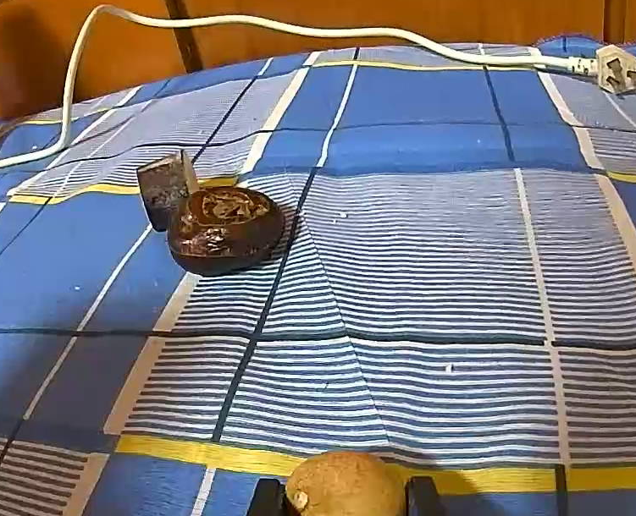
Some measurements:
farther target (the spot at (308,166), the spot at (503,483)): spot at (308,166)
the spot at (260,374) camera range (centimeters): 15.4
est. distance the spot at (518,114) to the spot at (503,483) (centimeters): 22.5
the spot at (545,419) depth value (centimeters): 12.3
